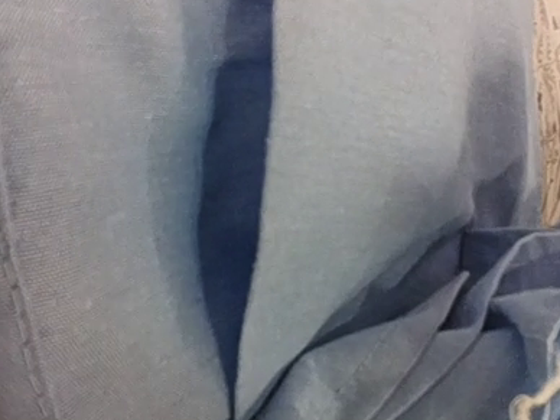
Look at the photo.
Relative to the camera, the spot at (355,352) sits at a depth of 0.096m.
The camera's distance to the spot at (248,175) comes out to 0.080m.
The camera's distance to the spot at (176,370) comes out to 0.073m.
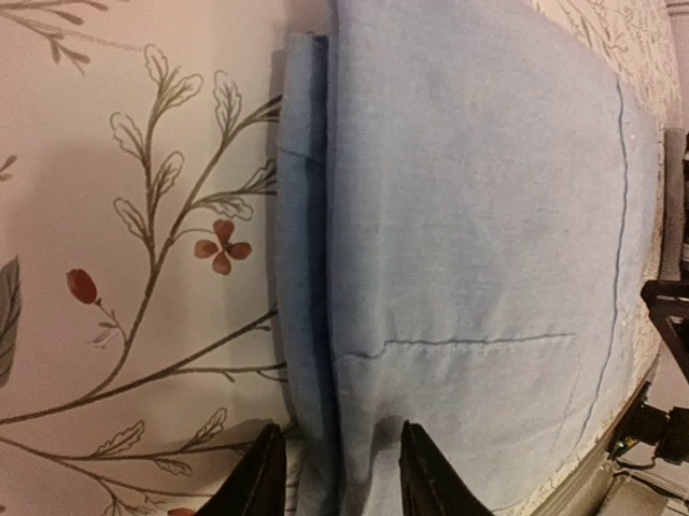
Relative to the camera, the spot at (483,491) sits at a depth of 0.174m.
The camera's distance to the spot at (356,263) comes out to 0.087m.
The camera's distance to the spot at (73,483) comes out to 0.064m.
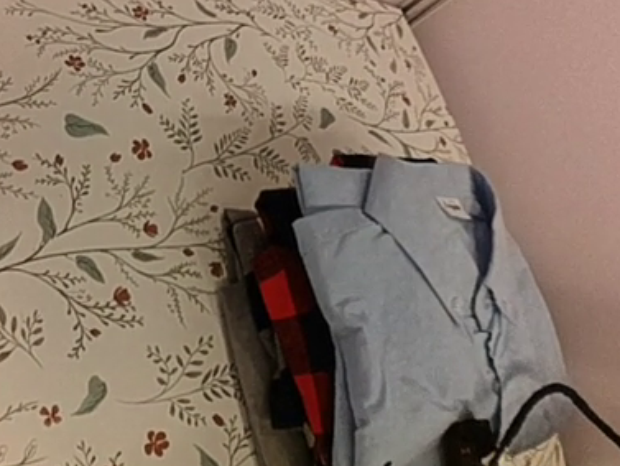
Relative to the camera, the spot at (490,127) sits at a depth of 0.765m.
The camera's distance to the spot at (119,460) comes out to 0.293m.
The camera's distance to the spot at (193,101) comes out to 0.431m.
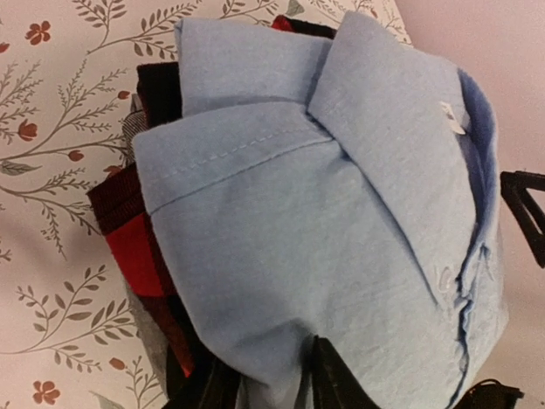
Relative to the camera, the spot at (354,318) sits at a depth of 0.095m.
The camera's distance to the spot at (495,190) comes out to 0.127m.
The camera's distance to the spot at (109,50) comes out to 0.142m.
